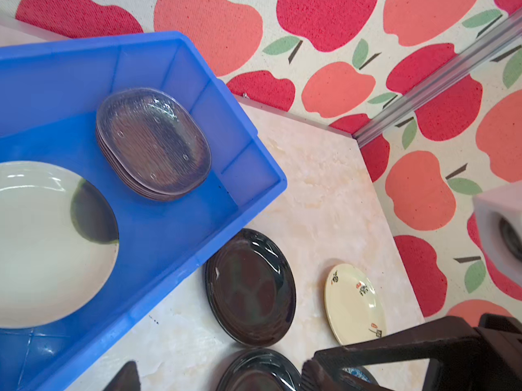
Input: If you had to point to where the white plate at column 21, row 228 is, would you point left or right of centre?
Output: left
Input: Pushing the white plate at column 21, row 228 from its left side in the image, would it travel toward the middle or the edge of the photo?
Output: the middle
